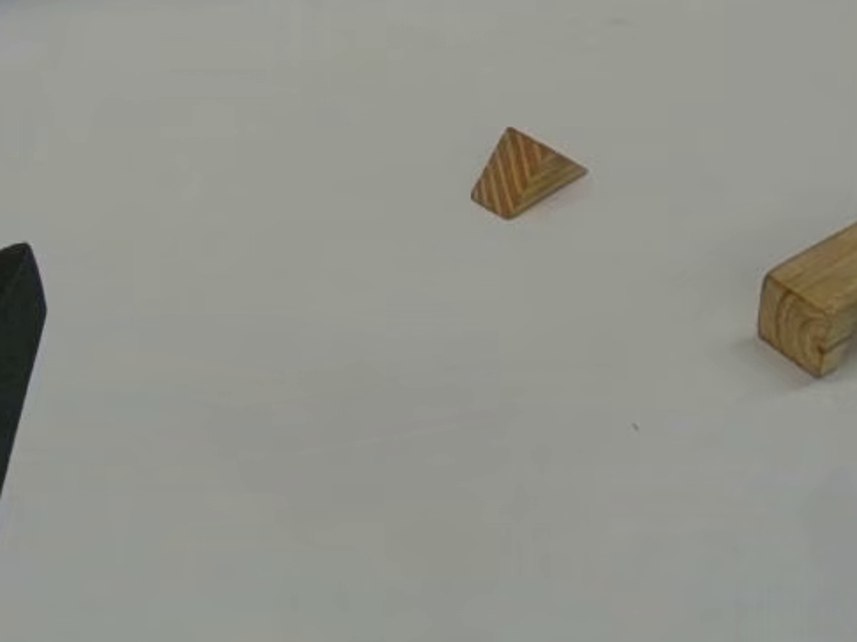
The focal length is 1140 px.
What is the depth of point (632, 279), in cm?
43.3
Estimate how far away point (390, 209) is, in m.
0.485
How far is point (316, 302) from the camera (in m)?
0.443
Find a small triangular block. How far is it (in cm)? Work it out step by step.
Position in the image: (524, 173)
Edge pixels: (505, 219), (548, 146)
Size in pixels = √((548 − 505)² + (219 − 146)²) = 85 px
Real size ≈ 3.6 cm
Depth = focal length × real size / size in pixels = 1140 × 3.6 / 85 = 48.3 cm
